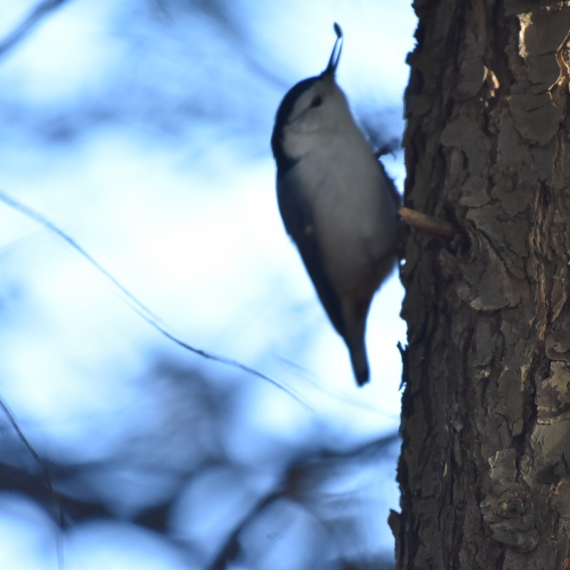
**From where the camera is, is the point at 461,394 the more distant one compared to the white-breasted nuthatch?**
no

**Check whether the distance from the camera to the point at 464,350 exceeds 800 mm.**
no

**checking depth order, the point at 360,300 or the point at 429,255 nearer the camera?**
The closer one is the point at 429,255.

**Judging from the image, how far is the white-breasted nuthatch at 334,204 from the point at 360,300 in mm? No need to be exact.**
Approximately 42 mm.

